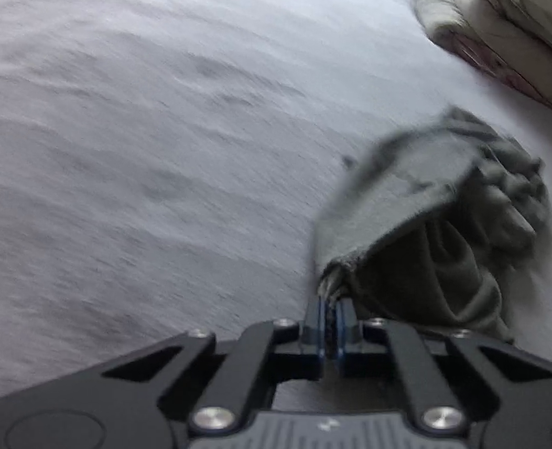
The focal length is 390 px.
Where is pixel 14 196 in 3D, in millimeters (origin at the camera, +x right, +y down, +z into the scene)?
(-156, -15, 194)

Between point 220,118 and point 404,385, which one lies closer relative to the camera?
point 404,385

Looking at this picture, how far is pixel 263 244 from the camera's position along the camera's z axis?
0.230m

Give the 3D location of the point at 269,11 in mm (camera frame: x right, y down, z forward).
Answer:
(-19, -326, 543)

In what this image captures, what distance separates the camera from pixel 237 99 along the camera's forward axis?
33.2 cm

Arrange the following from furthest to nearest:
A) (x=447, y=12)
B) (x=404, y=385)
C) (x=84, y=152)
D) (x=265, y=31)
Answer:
(x=447, y=12) > (x=265, y=31) > (x=84, y=152) > (x=404, y=385)

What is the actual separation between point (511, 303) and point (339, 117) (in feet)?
0.753

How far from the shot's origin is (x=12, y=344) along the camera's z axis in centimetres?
14.4

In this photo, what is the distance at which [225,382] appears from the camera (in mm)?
75

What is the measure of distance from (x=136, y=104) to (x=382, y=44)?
0.473 meters

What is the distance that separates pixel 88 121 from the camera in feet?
0.834

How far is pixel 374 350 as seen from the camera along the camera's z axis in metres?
0.099

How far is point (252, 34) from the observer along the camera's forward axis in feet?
1.475

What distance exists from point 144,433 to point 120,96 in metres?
0.284

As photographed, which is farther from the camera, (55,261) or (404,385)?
(55,261)

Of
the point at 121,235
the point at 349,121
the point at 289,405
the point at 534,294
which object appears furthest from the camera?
the point at 349,121

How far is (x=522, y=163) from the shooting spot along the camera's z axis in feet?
1.150

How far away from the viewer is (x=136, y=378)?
8.2 cm

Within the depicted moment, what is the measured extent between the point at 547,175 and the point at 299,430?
1.792 ft

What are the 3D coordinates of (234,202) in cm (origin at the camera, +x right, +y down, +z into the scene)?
(-2.6, -1.4, 24.6)

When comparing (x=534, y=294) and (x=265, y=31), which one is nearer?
(x=534, y=294)

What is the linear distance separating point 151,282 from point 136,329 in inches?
1.10

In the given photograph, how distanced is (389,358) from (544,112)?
875 mm
